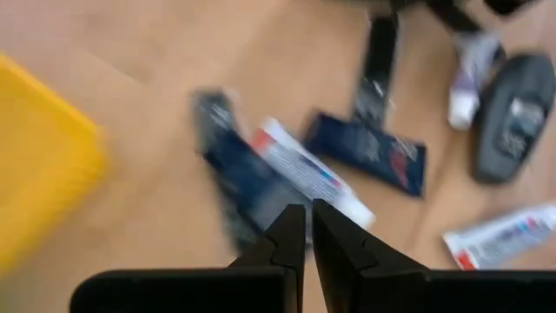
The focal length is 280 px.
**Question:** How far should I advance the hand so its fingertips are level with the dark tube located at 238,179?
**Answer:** 0.077 m

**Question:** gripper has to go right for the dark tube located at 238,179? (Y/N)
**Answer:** N

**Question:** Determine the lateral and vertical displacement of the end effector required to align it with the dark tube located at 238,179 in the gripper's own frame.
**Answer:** 0.039 m to the left; 0.022 m down

